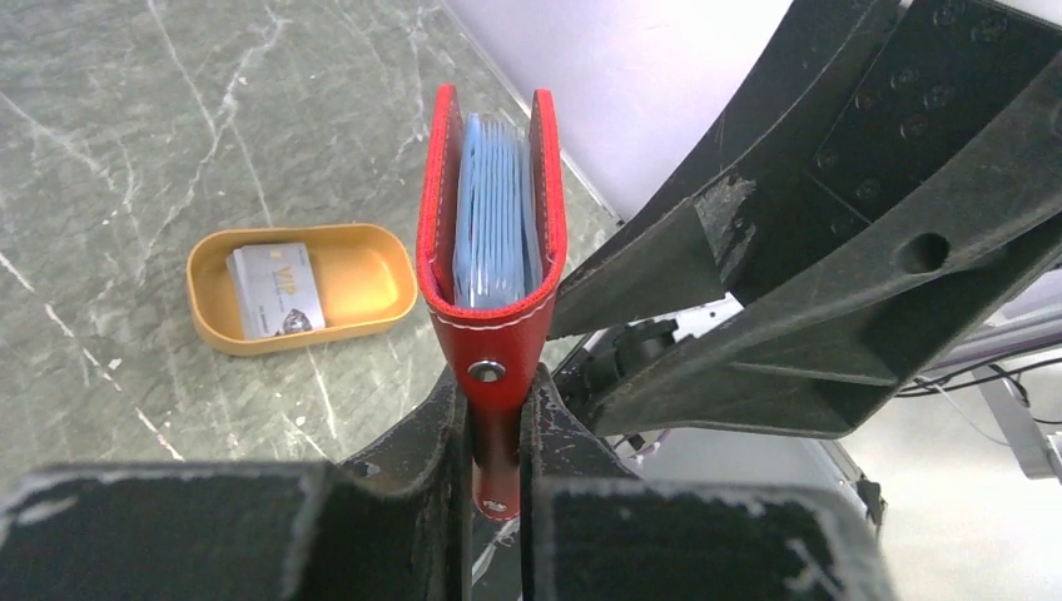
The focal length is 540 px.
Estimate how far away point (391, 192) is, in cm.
60.6
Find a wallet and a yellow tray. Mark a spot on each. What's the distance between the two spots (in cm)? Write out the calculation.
Wallet: pixel (492, 332), depth ≈ 9.0 cm
Yellow tray: pixel (360, 259), depth ≈ 54.6 cm
Gap in the image plane ≈ 17.2 cm
Depth gap = 54.6 - 9.0 = 45.6 cm
Total distance = sqrt(gap in the image plane^2 + depth gap^2) = sqrt(17.2^2 + 45.6^2) = 48.7 cm
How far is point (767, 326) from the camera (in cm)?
12.0
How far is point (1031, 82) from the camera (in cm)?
10.3
